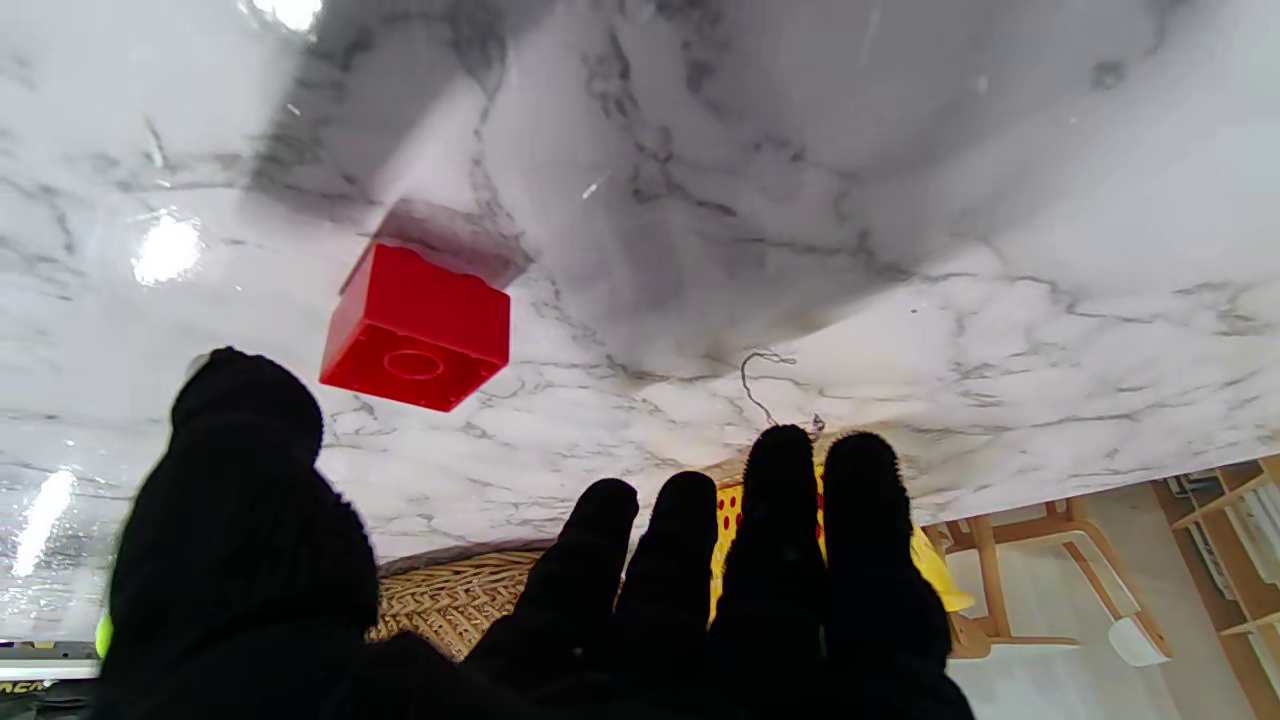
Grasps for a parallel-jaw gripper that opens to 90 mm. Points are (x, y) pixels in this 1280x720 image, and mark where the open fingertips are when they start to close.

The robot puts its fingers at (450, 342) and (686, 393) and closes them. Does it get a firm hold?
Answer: No

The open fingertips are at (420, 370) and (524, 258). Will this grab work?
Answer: Yes

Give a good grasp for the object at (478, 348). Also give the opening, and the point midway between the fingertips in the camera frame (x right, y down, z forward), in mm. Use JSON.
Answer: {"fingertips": [[292, 263], [520, 341]], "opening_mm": 55, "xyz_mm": [-50, -18, 131]}

